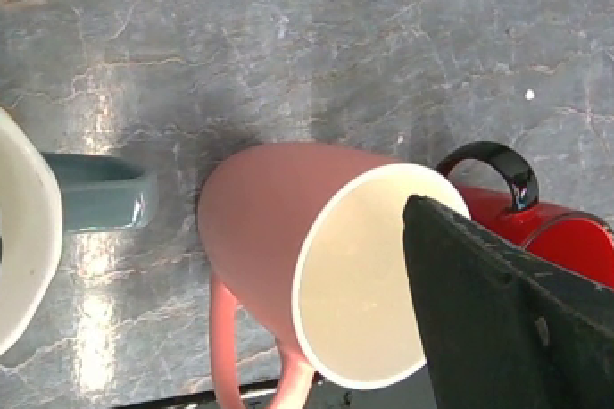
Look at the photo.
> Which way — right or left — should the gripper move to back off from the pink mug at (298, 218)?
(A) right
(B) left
B
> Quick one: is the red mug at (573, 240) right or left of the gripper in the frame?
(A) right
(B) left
A
